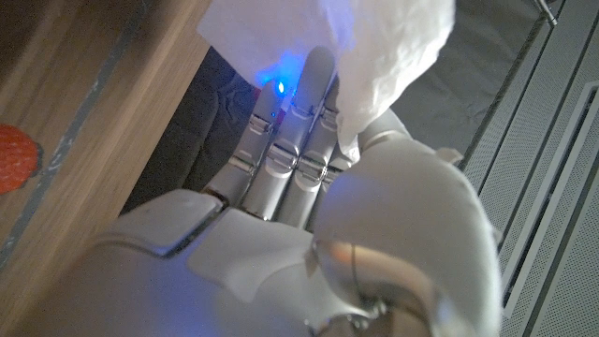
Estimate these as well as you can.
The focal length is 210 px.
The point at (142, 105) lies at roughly 31 centimetres from the camera.
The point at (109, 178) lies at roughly 33 centimetres from the camera.
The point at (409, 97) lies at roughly 63 centimetres from the camera.
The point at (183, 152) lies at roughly 47 centimetres from the camera.
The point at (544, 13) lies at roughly 73 centimetres from the camera.
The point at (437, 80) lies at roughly 65 centimetres from the camera.
